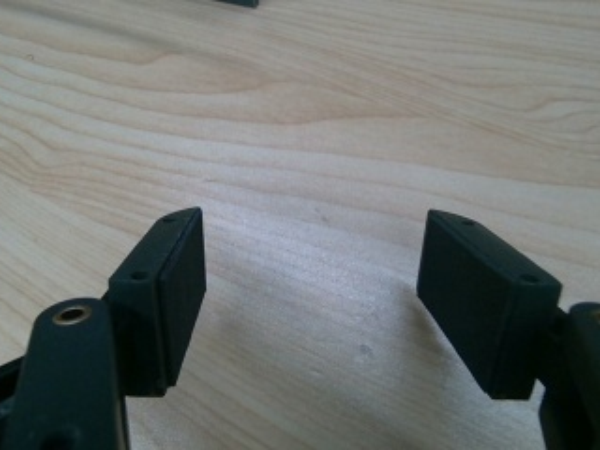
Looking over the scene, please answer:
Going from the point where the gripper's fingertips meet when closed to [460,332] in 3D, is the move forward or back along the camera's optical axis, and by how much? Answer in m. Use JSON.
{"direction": "back", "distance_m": 0.028}

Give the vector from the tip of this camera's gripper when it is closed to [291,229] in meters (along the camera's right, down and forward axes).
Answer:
(-0.006, -0.007, 0.015)

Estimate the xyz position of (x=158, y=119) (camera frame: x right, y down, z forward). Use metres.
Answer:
(-0.055, -0.041, 0.155)

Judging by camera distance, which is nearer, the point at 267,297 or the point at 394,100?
the point at 267,297

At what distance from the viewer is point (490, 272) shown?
0.076 m

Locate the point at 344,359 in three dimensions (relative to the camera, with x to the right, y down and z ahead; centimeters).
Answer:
(1.1, 3.5, 10.7)

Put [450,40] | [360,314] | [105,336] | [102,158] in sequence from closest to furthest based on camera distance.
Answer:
[105,336], [360,314], [102,158], [450,40]

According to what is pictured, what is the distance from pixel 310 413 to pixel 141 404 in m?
0.044

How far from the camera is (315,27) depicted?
17.9 cm

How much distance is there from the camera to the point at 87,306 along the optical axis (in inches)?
2.61

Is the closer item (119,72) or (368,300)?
(368,300)

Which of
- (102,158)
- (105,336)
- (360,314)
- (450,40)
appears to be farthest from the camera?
(450,40)

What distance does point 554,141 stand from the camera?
140 mm

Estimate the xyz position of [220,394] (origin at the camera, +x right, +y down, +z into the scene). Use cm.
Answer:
(-2.1, 4.4, 10.4)

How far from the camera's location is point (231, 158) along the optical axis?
14.3 centimetres

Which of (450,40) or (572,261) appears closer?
(572,261)

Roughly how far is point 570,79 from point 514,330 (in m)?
0.125

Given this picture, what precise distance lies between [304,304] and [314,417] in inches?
1.15

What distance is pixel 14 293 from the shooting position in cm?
12.0

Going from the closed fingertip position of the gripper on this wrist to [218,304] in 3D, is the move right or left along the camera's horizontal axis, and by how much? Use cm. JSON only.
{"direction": "left", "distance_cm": 2.6}

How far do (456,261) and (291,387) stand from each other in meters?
0.052

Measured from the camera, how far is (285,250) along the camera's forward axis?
0.124 m

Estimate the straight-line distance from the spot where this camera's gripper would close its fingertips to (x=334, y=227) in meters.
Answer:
0.018

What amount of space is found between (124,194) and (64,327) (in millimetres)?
84

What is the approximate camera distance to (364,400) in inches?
4.02

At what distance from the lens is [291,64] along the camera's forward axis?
0.167 meters

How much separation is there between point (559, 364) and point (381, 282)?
5.3cm
